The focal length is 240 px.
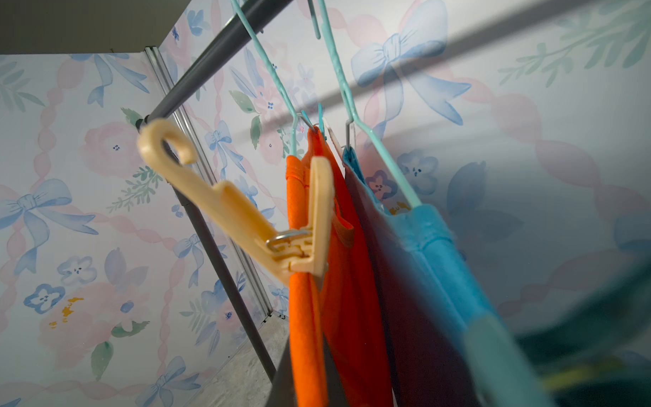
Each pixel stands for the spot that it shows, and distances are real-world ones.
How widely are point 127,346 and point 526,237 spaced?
944 millimetres

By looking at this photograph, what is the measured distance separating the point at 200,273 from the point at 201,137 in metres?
0.428

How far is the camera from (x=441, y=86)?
33.5 centimetres

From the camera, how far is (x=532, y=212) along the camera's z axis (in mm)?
333

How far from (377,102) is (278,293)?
72.9cm

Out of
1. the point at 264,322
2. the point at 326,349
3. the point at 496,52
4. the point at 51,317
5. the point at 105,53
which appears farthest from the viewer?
the point at 264,322

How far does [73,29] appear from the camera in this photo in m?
0.493

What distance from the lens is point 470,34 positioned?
0.299m

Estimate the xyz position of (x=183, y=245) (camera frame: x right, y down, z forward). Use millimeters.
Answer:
(-468, 129, 756)

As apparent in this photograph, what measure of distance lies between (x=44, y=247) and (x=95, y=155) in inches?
9.17

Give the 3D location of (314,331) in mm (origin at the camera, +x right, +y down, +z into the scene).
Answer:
(-4, 36, 72)

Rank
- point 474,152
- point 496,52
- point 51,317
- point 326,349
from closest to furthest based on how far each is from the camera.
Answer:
point 326,349 < point 496,52 < point 474,152 < point 51,317

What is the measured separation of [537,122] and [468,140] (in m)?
0.069

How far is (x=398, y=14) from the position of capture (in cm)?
33.6

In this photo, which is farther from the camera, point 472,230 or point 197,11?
point 197,11

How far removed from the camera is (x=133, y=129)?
0.654 m

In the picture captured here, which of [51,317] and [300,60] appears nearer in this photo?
[300,60]

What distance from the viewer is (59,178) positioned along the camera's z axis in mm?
535

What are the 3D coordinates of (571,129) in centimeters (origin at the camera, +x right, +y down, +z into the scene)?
(27.1, -7.6, 28.0)

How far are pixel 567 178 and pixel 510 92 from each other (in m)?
0.116

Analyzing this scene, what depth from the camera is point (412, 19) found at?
1.078 ft

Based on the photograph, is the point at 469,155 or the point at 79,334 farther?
the point at 79,334

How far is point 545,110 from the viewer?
0.937 feet
